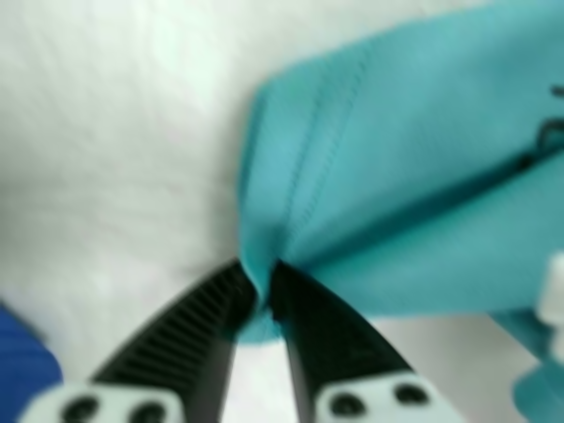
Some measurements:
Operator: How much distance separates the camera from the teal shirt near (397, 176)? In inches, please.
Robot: 3.9 inches
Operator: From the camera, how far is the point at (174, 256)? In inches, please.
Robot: 4.4 inches
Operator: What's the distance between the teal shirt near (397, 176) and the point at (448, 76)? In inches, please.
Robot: 1.0 inches
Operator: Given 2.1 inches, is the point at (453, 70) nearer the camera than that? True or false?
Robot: False
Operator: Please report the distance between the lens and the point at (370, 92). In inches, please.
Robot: 3.6 inches
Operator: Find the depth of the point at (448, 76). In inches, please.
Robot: 3.5 inches
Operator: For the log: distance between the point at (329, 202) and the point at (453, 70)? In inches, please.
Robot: 1.6 inches
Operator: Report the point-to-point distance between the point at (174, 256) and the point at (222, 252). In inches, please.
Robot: 0.5 inches
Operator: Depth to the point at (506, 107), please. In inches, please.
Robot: 3.6 inches
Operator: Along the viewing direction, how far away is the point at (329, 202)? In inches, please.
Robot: 4.1 inches
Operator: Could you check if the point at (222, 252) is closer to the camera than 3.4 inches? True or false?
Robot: False
